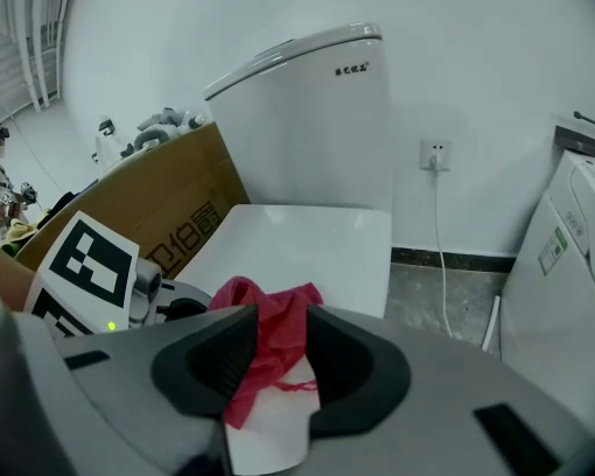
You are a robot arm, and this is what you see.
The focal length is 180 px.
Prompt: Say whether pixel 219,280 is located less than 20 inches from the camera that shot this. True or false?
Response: True.

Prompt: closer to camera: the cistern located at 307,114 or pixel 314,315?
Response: Pixel 314,315.

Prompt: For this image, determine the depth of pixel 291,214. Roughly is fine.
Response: Around 14 inches.

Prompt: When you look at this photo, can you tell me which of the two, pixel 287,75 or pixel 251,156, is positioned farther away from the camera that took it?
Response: Pixel 251,156.

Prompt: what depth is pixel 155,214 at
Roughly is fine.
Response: Around 13 inches.

